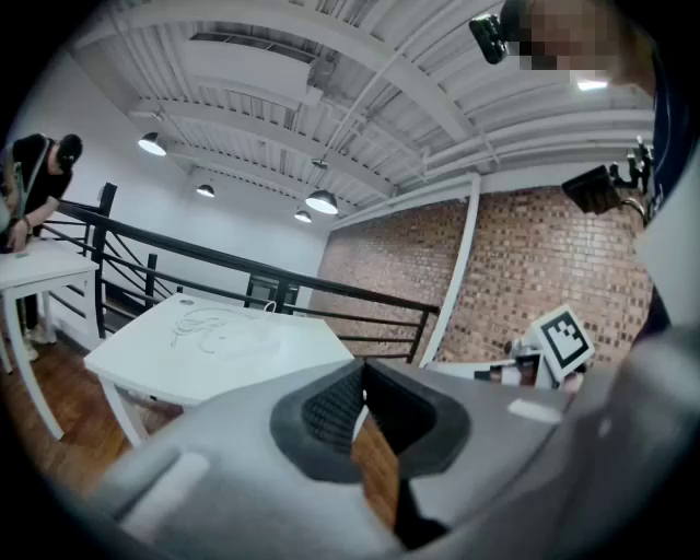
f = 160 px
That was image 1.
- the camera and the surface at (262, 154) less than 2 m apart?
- no
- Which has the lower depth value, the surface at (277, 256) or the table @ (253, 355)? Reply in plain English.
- The table @ (253, 355) is closer to the camera.
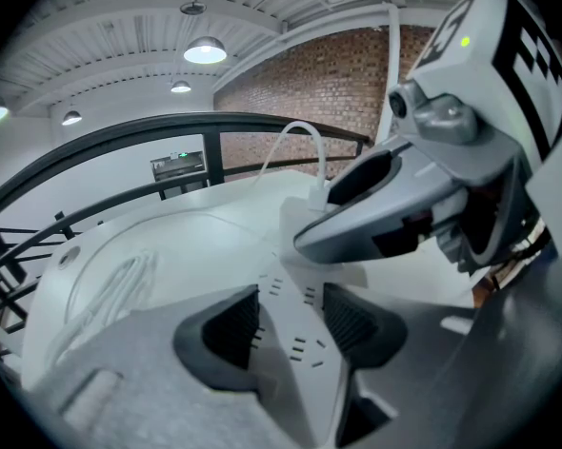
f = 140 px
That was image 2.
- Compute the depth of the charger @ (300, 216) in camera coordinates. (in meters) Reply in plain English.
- That's 0.10 m.
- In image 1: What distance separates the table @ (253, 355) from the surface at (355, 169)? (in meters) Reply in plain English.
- My estimate is 3.02 m.
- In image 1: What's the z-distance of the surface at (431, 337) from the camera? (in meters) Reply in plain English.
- Roughly 1.65 m.
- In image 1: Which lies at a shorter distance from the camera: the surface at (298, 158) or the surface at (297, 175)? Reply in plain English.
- That's the surface at (298, 158).
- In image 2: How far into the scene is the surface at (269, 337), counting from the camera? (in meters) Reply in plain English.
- 0.09 m or so.
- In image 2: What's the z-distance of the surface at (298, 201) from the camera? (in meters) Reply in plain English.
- Depth: 0.11 m.
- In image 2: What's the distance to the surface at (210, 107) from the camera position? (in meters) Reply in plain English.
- Close to 3.50 m.
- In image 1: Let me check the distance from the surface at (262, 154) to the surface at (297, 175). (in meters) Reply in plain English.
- That's roughly 1.02 m.
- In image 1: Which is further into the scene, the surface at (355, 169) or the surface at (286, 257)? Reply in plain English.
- The surface at (286, 257), it's more distant.
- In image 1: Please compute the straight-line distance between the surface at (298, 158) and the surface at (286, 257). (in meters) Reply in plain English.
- Looks like 3.13 m.
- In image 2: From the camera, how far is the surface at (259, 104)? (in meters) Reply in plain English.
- That's 2.22 m.
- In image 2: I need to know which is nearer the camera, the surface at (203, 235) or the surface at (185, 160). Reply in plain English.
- The surface at (203, 235), it seems.
